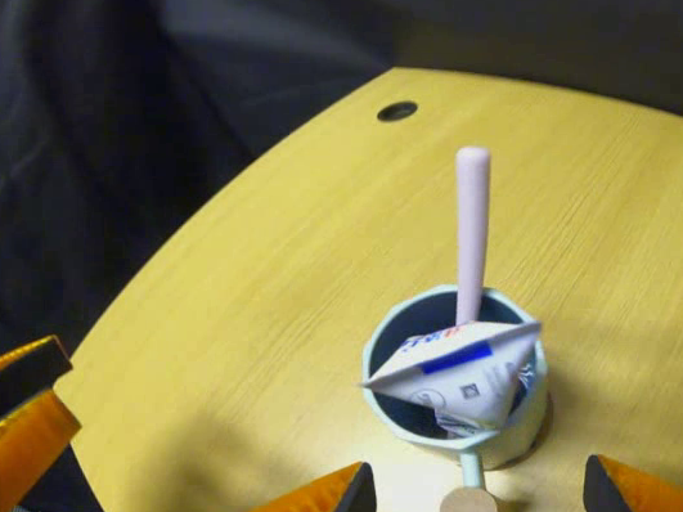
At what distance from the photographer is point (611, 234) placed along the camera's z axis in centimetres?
30.1

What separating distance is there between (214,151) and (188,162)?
2.36 inches

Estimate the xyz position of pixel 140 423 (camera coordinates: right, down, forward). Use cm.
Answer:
(-24.7, 19.6, 39.5)

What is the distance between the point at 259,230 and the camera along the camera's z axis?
51.0 centimetres

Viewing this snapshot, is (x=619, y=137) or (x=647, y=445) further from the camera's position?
(x=619, y=137)

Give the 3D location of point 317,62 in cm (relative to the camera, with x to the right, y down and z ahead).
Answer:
(-6.2, -33.6, 57.9)

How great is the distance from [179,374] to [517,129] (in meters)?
0.50

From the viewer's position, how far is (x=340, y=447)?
28.4cm

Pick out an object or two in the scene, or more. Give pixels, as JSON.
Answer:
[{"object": "pink toothbrush", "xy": [471, 225]}, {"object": "white toothpaste tube", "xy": [459, 373]}]

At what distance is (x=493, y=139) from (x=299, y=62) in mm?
342

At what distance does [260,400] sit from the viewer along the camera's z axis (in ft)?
1.13

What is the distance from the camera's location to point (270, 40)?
565mm

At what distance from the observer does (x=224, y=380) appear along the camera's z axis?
37.9cm

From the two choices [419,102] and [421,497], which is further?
[419,102]

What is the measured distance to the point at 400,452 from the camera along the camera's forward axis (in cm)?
26.0

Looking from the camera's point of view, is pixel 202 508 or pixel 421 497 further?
pixel 202 508

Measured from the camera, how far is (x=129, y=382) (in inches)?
17.52

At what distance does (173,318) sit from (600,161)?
1.737 feet
